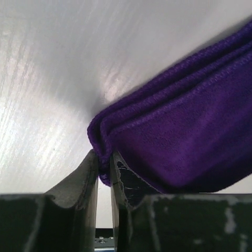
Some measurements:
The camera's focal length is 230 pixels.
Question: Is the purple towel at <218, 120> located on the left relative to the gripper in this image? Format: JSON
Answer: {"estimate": false}

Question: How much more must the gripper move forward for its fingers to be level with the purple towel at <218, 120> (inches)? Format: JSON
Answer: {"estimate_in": 1.0}

